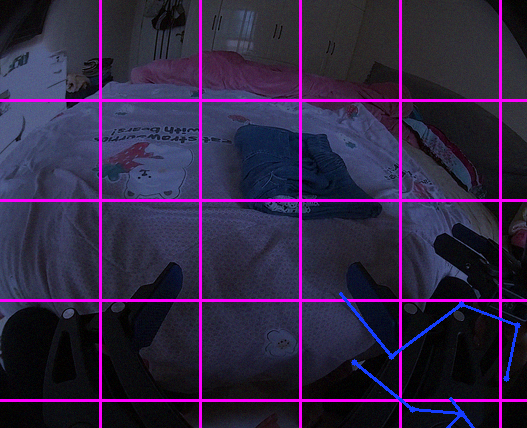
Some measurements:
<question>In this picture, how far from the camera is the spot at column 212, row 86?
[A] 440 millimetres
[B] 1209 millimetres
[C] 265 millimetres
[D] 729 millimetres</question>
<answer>[D]</answer>
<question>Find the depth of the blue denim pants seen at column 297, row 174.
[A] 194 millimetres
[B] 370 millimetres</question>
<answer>[A]</answer>
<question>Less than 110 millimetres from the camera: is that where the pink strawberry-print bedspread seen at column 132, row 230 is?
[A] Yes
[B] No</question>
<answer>[B]</answer>
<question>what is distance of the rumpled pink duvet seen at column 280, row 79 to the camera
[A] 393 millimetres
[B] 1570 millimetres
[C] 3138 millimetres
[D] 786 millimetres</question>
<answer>[D]</answer>
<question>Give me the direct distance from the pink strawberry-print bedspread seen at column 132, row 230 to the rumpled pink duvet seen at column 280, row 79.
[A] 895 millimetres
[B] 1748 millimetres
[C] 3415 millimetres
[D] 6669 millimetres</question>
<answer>[A]</answer>
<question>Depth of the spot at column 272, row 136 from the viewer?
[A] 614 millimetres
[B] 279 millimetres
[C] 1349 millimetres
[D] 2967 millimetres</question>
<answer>[B]</answer>
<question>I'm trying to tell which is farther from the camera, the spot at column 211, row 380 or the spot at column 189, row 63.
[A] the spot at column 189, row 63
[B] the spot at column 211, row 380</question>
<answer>[A]</answer>
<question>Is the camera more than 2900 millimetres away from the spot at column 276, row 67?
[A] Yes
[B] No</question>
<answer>[B]</answer>
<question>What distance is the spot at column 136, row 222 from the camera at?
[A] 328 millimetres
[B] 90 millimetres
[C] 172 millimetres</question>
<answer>[C]</answer>
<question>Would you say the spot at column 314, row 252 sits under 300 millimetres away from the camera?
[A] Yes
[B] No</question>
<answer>[A]</answer>
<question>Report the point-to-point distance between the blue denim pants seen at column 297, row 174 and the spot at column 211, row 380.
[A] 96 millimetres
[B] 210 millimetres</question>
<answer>[B]</answer>
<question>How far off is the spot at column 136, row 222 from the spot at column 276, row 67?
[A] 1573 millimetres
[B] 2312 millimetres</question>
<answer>[A]</answer>
